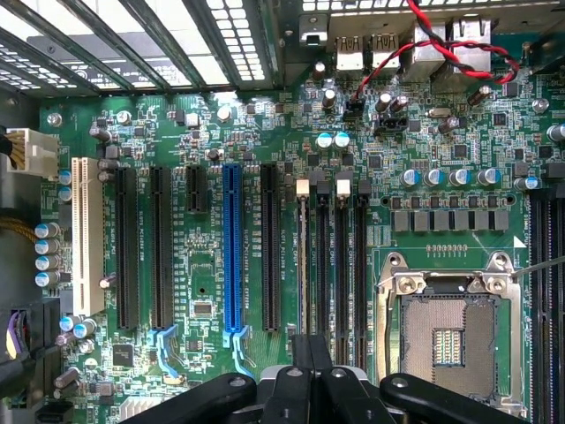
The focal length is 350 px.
1. which of the spot at (184,177) and the spot at (475,22) does the camera see from farther away
When the spot at (184,177) and the spot at (475,22) are compared by camera distance, the farther is the spot at (184,177).
2. how far between the spot at (393,16) and the spot at (67,95)
distance from the spot at (393,16) to the spot at (67,95) is roughly 182 mm
3. The spot at (67,95) is how far from the camera?
The spot at (67,95) sits 200 mm from the camera.
4. Compare the spot at (393,16) with the spot at (478,125): which one is closer to the camera?
Of the spot at (393,16) and the spot at (478,125), the shallower in depth is the spot at (393,16).
5. How far are the spot at (195,144) and the spot at (478,125) from each other?
The Euclidean distance from the spot at (195,144) to the spot at (478,125) measures 157 mm.
6. Calculate the distance from the spot at (475,22) to the spot at (184,177).
Straight-line distance, the spot at (475,22) to the spot at (184,177): 164 mm.
7. I want to know how far the spot at (195,144) is from the camera.
The depth at the spot at (195,144) is 198 mm.
8. Find the distance between the spot at (428,89) and the camera.
From where the picture was taken, the spot at (428,89) is about 189 mm away.
